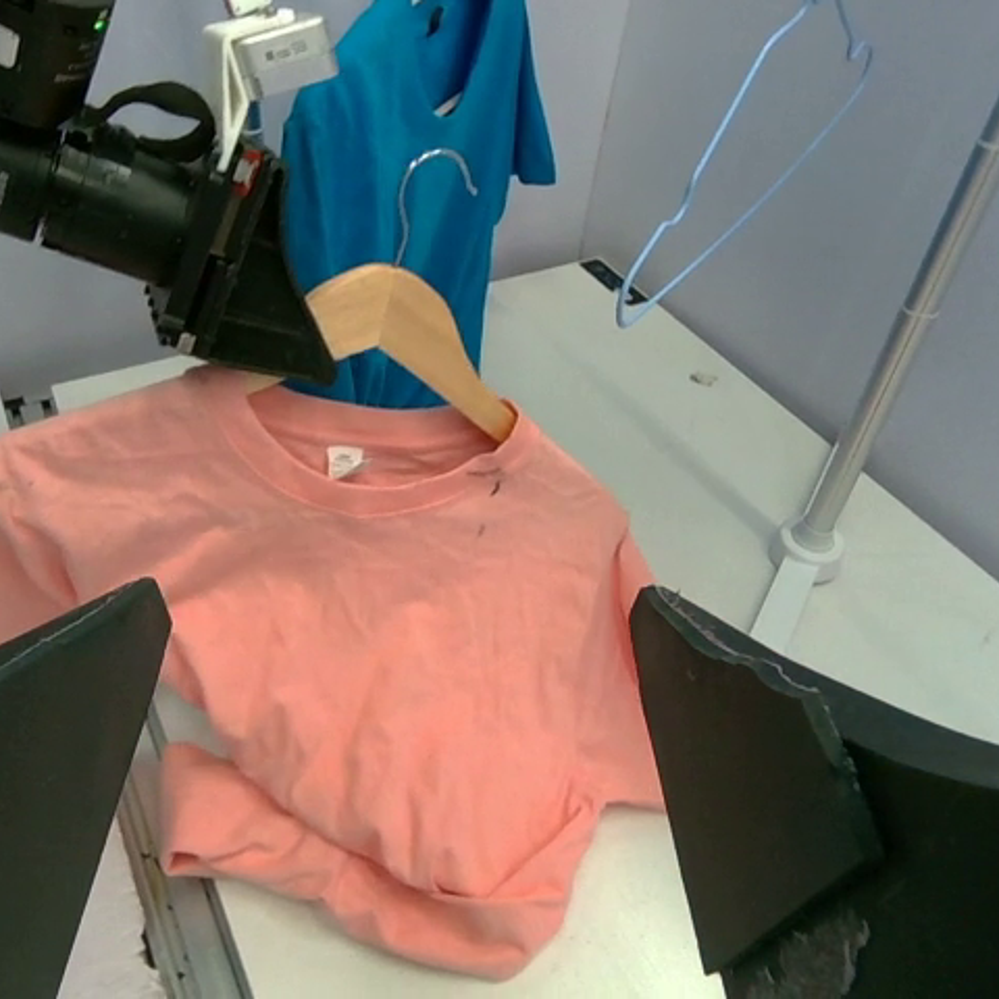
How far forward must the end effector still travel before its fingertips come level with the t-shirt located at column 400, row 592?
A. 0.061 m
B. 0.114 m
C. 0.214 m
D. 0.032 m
C.
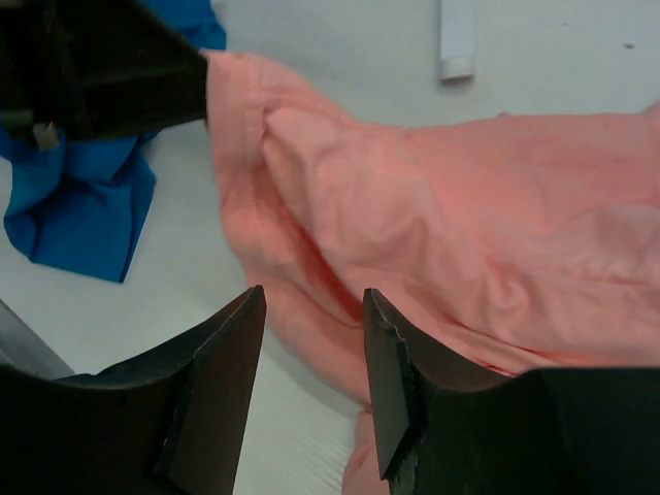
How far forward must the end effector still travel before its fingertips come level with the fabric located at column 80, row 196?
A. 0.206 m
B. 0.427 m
A.
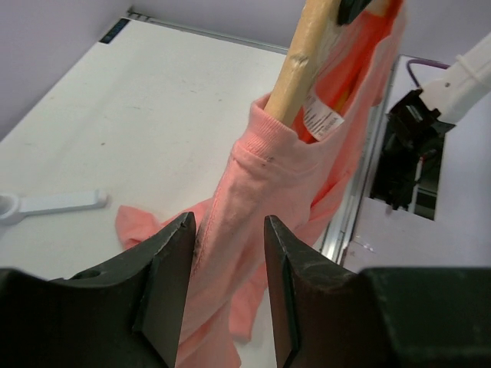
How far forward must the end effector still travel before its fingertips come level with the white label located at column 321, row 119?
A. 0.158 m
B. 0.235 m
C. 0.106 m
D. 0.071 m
D.
